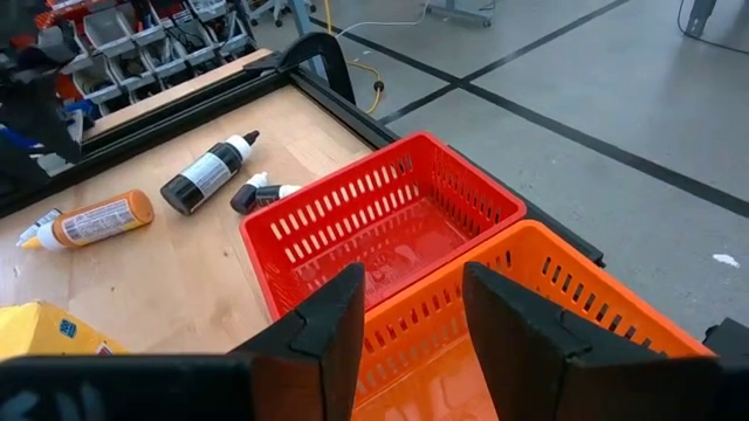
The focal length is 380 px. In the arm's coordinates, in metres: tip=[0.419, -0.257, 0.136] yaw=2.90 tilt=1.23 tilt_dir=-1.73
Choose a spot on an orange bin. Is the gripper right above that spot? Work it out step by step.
Orange bin: pixel (574, 280)
Going straight down, the gripper lands: below the image
Offset right in the image ≈ 0.072 m
Offset up in the image ≈ 0.050 m
Image right, in the arm's axes = (cos(yaw), sin(yaw)) = (cos(2.90), sin(2.90)) = (-0.971, 0.239)
Image up, in the arm's axes = (-sin(yaw), cos(yaw)) = (-0.239, -0.971)
Move = offset right · image right + offset up · image up = 0.072 · (-0.971, 0.239) + 0.050 · (-0.239, -0.971) = (-0.082, -0.031) m
Target = tip + move = (0.419, -0.257) + (-0.082, -0.031) = (0.337, -0.288) m
Length of the move = √((-0.082)² + (-0.031)²) = 0.088 m
Lined up (within 0.02 m)? 0.088 ≥ 0.02, so no
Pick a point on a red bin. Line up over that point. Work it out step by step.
Red bin: pixel (386, 216)
Going straight down, the gripper lands: below the image
Offset right in the image ≈ -0.028 m
Offset up in the image ≈ 0.158 m
Image right, in the arm's axes = (cos(yaw), sin(yaw)) = (cos(2.90), sin(2.90)) = (-0.971, 0.239)
Image up, in the arm's axes = (-sin(yaw), cos(yaw)) = (-0.239, -0.971)
Move = offset right · image right + offset up · image up = -0.028 · (-0.971, 0.239) + 0.158 · (-0.239, -0.971) = (-0.011, -0.160) m
Target = tip + move = (0.419, -0.257) + (-0.011, -0.160) = (0.408, -0.417) m
Length of the move = √((-0.011)² + (-0.160)²) = 0.160 m
Lined up to begin with (within 0.02 m)? 0.160 ≥ 0.02, so no
